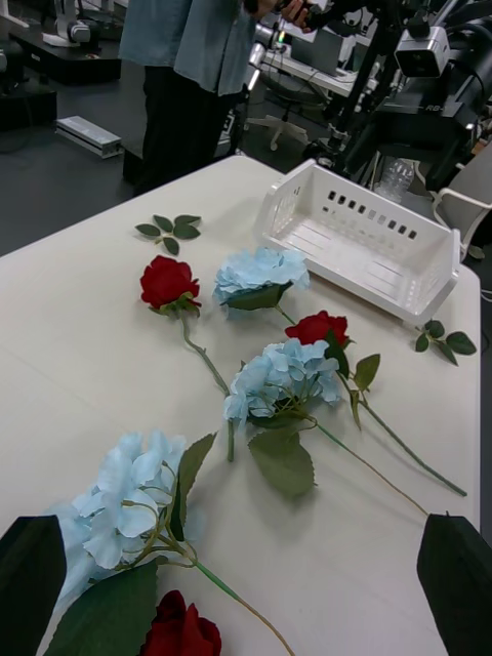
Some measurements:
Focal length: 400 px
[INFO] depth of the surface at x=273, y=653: 33.3 cm
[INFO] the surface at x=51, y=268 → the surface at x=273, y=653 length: 53.8 cm
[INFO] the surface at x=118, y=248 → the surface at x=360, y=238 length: 54.9 cm
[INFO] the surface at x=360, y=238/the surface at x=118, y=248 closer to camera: The surface at x=118, y=248
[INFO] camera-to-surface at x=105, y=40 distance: 411.5 cm
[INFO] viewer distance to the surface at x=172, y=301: 56.4 cm
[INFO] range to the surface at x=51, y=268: 58.8 cm
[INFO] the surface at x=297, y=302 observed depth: 69.8 cm
